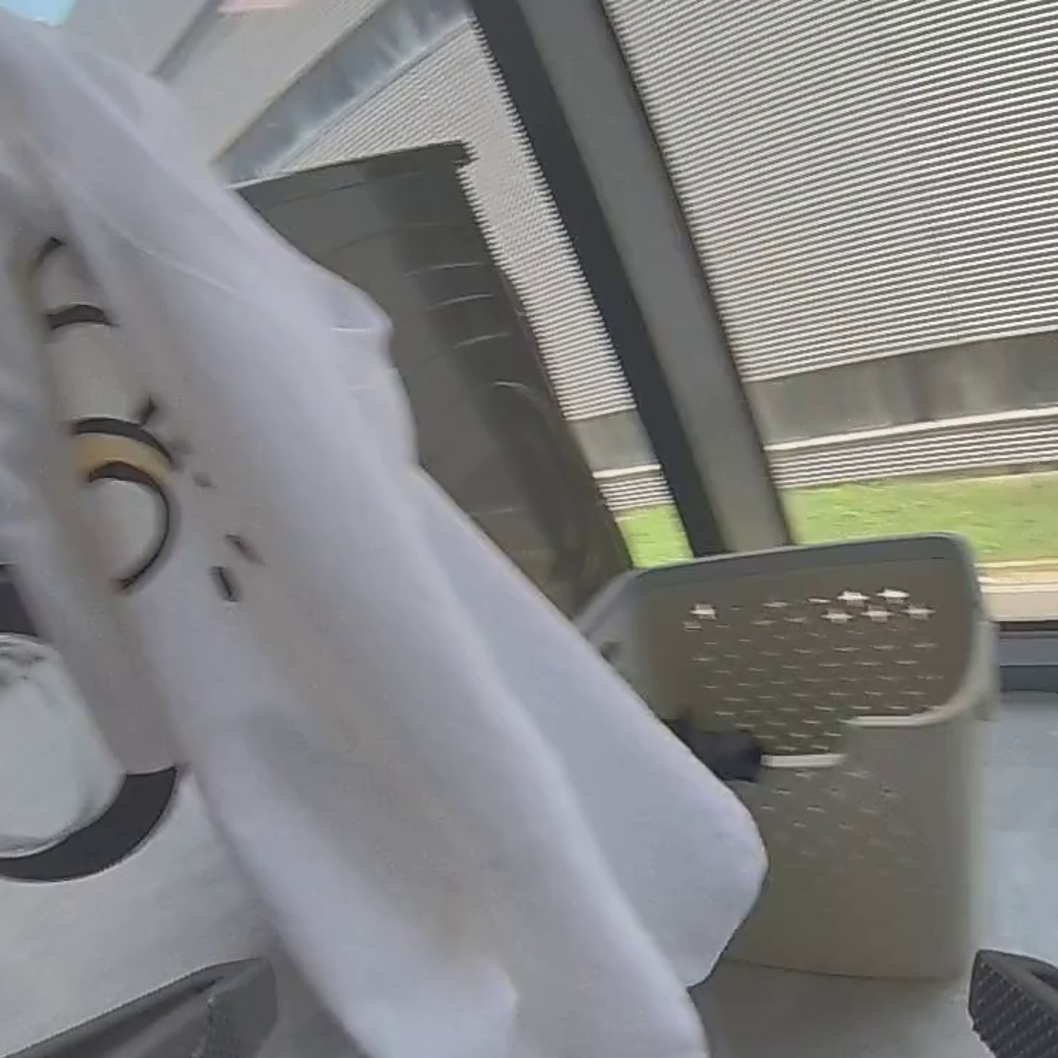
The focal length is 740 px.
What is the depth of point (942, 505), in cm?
85.5
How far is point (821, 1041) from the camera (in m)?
0.621
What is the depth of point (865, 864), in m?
0.562
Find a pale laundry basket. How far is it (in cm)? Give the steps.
Pixel: (847, 657)
Endpoints: (780, 550), (818, 972)
Size in pixels = sqrt((818 - 780)**2 + (972 - 550)**2) = 424 px
Real size ~ 41.9 cm
Distance = focal length * real size / size in pixels = 740 * 41.9 / 424 = 73.1 cm
